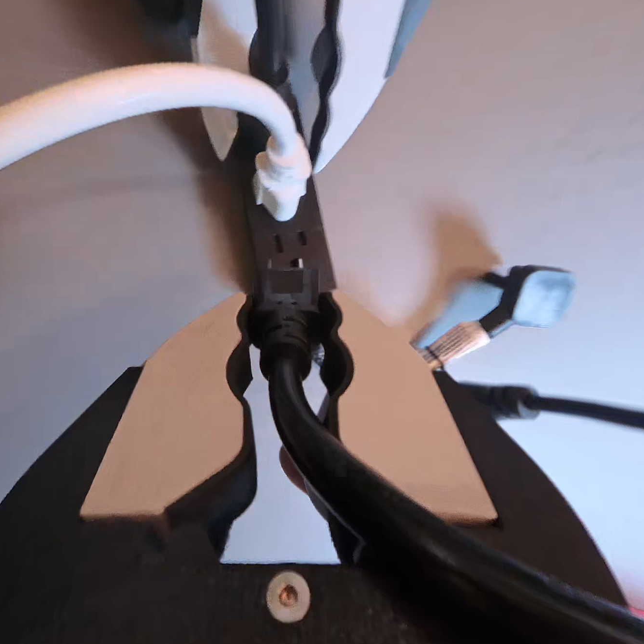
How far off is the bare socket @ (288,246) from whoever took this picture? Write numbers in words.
Twenty centimetres
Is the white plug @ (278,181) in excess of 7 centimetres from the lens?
Yep
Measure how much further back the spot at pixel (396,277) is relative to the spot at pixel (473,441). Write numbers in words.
Seventeen centimetres
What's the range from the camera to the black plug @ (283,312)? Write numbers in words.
Twelve centimetres
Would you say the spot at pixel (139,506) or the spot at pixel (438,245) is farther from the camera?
The spot at pixel (438,245)
